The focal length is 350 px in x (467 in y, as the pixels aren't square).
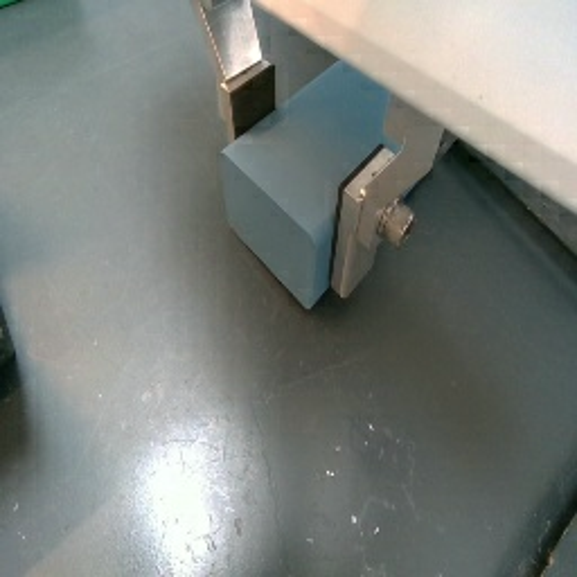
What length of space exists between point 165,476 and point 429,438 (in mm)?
91

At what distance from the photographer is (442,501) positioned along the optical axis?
0.117m

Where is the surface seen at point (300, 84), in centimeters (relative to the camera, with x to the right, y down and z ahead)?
(1.1, -8.7, 19.9)

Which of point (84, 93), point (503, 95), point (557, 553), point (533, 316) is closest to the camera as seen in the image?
point (503, 95)

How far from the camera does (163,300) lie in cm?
13.9

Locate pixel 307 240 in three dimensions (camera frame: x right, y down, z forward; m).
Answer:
(0.009, -0.012, 0.118)

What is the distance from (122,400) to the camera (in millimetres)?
123

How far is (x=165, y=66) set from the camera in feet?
0.649

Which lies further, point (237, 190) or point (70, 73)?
point (70, 73)

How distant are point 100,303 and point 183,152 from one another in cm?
6.9

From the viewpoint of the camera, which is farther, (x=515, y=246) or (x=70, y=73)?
(x=70, y=73)

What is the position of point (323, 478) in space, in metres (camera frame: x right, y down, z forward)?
(0.014, 0.048, 0.117)

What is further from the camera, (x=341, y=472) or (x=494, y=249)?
(x=494, y=249)

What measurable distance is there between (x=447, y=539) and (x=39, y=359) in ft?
0.486

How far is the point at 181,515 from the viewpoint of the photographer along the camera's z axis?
0.361ft

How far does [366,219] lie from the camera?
10.8 cm

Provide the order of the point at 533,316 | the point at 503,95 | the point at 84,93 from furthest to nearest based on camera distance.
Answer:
1. the point at 84,93
2. the point at 533,316
3. the point at 503,95

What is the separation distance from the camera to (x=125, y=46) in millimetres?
203

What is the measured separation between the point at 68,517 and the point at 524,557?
14.4 centimetres

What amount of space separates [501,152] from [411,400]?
3.27 inches

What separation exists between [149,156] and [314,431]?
0.123 meters

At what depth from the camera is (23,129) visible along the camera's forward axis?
17.1cm

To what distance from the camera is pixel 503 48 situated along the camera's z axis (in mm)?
60
